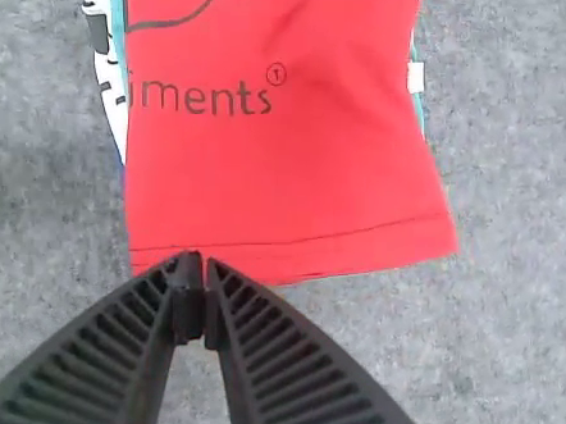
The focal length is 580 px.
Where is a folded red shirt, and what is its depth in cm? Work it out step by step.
Location: (274, 99)
Edge pixels: (122, 114), (414, 80)
Size in pixels = √((414 − 122)² + (114 − 80)²) = 294 px
Actual size ≈ 13.6 cm
Depth = focal length × actual size / size in pixels = 580 × 13.6 / 294 = 26.8 cm
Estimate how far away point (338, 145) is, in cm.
26.8
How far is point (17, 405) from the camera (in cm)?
8.5
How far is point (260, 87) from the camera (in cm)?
27.5
